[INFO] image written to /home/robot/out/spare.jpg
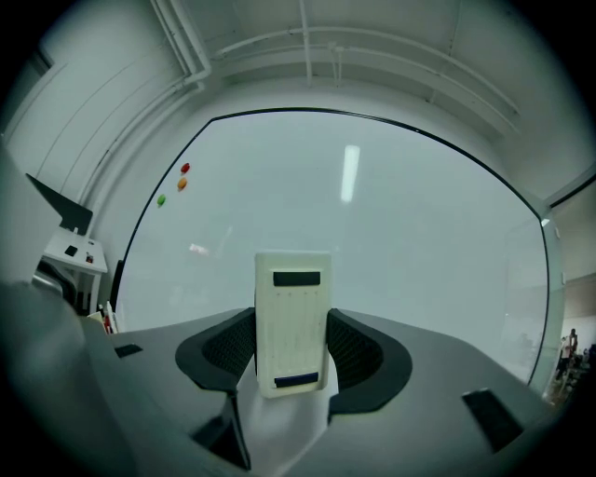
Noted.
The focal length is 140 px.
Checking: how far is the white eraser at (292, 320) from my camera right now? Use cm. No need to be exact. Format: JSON {"result_cm": 8}
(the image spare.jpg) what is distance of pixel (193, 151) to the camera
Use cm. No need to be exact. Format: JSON {"result_cm": 32}
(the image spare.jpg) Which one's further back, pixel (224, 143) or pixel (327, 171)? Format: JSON {"result": "pixel (224, 143)"}
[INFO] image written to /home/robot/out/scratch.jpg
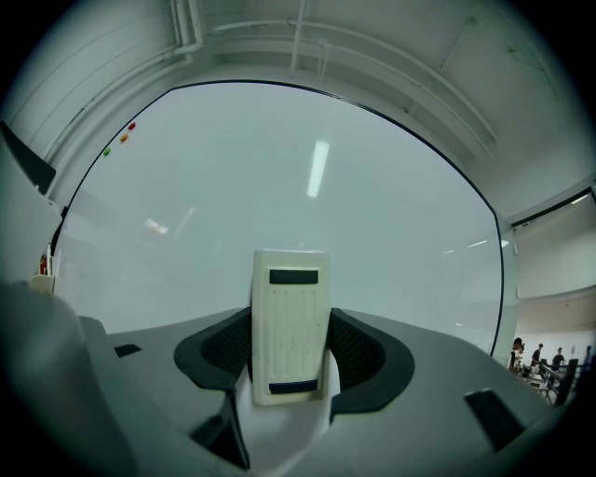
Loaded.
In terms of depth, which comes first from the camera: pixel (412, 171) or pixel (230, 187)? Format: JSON {"result": "pixel (230, 187)"}
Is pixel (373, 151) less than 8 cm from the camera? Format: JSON {"result": false}
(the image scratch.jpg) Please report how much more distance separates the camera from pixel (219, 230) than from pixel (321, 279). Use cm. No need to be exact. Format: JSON {"result_cm": 4}
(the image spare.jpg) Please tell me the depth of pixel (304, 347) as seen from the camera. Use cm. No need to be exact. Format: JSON {"result_cm": 8}
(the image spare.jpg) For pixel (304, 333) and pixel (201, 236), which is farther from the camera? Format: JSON {"result": "pixel (201, 236)"}
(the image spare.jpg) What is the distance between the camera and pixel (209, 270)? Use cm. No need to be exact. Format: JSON {"result_cm": 19}
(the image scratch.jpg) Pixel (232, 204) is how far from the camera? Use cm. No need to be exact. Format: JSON {"result_cm": 13}
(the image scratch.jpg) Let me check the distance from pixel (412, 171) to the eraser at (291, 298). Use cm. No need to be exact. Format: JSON {"result_cm": 25}
